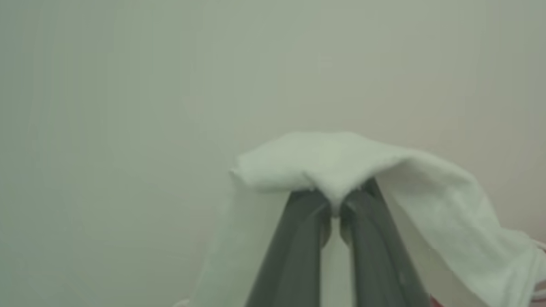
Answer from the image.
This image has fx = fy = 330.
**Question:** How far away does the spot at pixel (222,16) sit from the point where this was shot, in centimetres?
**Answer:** From the lens, the spot at pixel (222,16) is about 23.7 cm away.

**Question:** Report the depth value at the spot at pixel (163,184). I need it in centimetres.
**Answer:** Seen from the camera, the spot at pixel (163,184) lies at a depth of 22.6 cm.

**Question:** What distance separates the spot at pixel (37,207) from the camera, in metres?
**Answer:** From the viewpoint of this photo, the spot at pixel (37,207) is 0.213 m away.

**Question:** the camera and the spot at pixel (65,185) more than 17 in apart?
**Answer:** no

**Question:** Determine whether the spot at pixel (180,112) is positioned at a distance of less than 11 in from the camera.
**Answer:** yes

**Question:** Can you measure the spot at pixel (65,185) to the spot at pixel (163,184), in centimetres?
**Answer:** The spot at pixel (163,184) lies at a distance from the spot at pixel (65,185) of about 5.5 cm.

